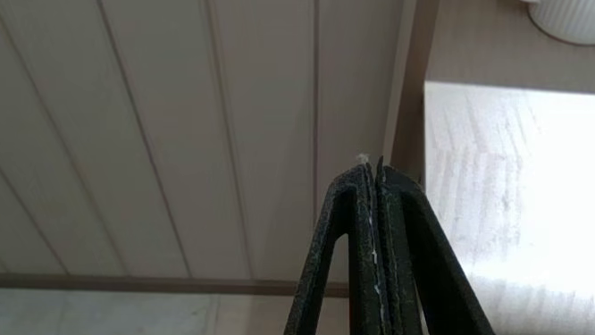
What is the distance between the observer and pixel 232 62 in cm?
75.8

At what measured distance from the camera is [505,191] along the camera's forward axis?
42.5 centimetres

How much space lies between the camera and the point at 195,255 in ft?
3.783

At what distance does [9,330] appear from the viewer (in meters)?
1.210

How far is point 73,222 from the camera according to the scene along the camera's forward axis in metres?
1.102

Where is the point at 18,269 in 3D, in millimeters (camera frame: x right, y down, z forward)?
(-602, 221, 1260)

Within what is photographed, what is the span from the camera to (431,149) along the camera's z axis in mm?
448

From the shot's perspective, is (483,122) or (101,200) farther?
(101,200)

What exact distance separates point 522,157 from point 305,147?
1.483 ft

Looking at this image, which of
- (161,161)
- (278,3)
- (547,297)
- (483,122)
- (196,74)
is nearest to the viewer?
(547,297)

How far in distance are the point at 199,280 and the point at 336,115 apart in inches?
22.92

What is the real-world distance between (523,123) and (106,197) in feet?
2.513

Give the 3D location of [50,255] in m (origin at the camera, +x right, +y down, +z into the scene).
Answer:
(-0.508, 0.183, 1.203)

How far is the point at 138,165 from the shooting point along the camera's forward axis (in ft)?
3.101

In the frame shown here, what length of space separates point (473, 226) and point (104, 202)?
0.783 meters

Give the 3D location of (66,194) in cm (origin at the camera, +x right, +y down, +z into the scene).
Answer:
(-40.4, 4.8, 103.0)

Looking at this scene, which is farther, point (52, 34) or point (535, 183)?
point (52, 34)

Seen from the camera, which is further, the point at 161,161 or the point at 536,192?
the point at 161,161

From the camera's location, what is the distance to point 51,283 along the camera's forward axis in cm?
127.2

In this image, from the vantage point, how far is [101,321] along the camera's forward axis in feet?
3.995

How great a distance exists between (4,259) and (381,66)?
0.933 m

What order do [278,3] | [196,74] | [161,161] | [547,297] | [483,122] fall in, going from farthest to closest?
[161,161] > [196,74] > [278,3] > [483,122] > [547,297]

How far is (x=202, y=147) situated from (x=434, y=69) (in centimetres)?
47.0
